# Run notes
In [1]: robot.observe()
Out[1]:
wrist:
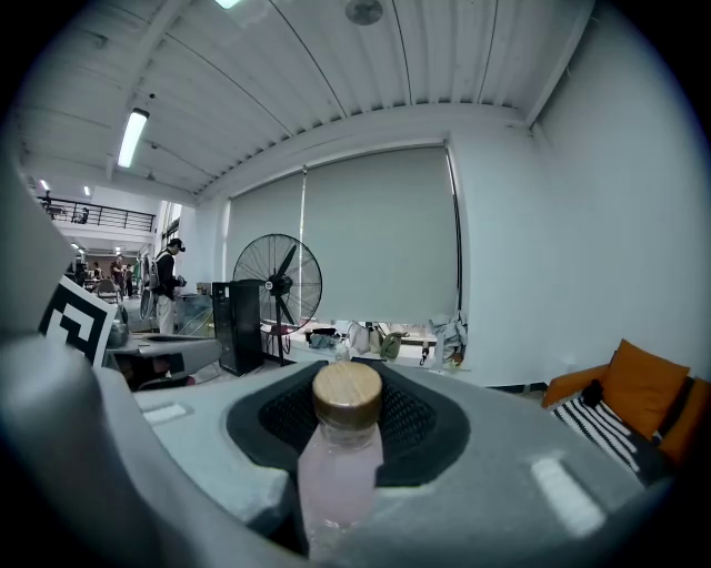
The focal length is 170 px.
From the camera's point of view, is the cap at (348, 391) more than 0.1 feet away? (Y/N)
Y
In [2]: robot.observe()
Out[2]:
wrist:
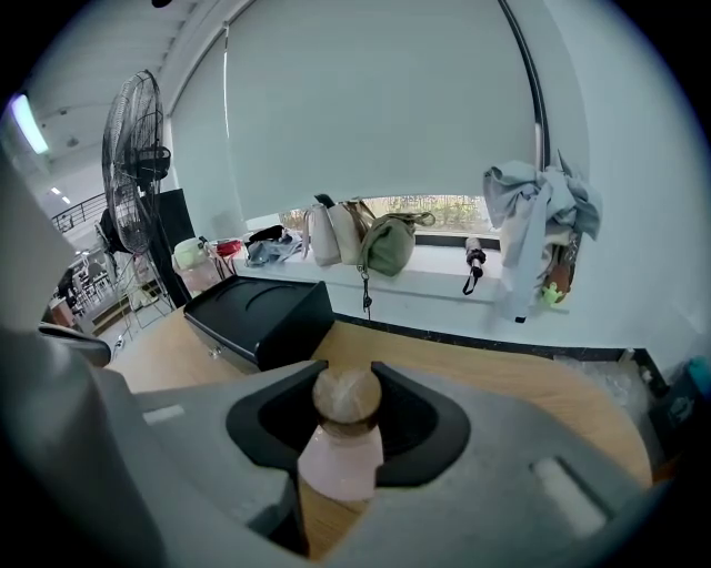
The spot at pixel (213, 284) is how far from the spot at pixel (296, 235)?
~2.2 feet
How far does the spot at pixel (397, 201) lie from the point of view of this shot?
~2.6 feet
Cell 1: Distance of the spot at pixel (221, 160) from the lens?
~5.9 feet
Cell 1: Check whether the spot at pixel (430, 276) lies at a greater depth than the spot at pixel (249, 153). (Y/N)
N
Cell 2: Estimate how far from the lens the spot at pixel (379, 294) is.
~2.2 feet
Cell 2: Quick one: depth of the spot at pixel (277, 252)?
~2.7 feet
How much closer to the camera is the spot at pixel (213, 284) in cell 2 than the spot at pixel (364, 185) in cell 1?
4.5 feet
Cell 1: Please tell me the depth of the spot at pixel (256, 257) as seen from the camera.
~4.0 feet
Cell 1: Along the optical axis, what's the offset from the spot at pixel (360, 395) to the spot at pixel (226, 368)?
~4.9 feet
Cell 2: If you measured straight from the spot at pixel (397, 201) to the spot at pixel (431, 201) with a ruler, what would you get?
~0.6 feet
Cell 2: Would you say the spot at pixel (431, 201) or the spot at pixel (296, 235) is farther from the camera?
the spot at pixel (296, 235)
